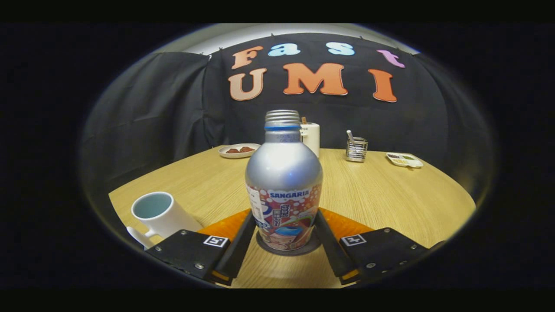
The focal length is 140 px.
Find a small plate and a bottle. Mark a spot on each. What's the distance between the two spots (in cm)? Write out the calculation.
Small plate: at (230, 155), depth ≈ 62.2 cm
Bottle: at (284, 174), depth ≈ 9.8 cm
Offset across the image ≈ 24.2 cm
Depth offset = 62.2 − 9.8 = 52.4 cm
Straight-line distance = √(offset across the image² + depth offset²) = √(24.2² + 52.4²) = 57.7 cm
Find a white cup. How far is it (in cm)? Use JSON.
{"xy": [311, 128], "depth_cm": 53.3}
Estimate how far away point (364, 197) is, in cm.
27.1
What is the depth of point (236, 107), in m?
0.955
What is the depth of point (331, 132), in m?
0.799
